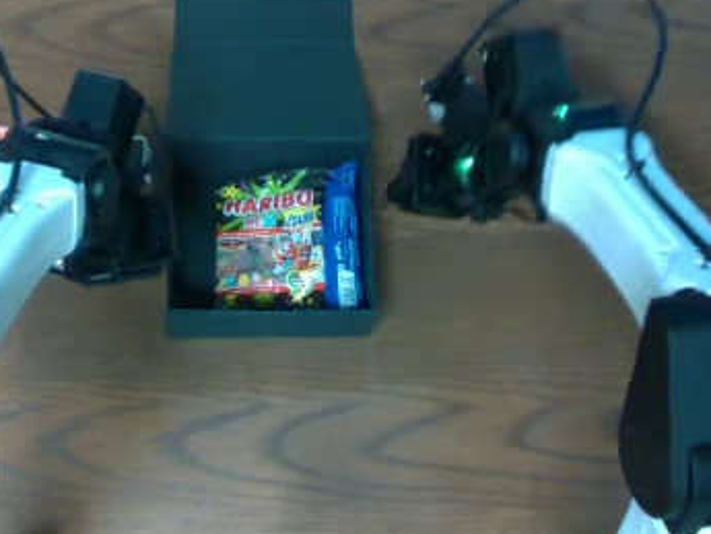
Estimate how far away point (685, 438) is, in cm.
48.2
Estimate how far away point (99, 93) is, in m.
0.709
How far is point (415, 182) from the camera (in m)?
0.794
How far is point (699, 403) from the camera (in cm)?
47.9
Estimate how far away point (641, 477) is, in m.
0.522
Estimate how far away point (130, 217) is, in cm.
77.5
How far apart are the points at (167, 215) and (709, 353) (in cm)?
46.1
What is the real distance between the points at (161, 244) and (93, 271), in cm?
6.5
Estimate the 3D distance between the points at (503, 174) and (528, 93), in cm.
7.2
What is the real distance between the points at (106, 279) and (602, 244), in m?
0.420
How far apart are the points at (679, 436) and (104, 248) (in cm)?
45.3
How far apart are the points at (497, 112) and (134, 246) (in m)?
0.314
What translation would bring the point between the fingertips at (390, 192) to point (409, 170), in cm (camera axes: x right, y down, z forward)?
1.1, -1.7, -4.0
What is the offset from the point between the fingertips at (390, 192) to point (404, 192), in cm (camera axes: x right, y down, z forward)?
-0.1, 1.0, -9.4
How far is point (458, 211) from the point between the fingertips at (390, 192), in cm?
10.2
